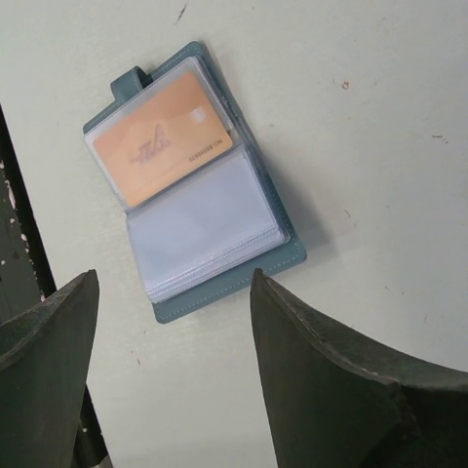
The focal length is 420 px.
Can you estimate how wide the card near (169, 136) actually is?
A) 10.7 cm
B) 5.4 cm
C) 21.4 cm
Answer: B
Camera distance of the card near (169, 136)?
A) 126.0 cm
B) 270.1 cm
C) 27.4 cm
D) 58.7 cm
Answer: C
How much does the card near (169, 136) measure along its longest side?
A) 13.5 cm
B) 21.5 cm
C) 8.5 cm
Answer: C
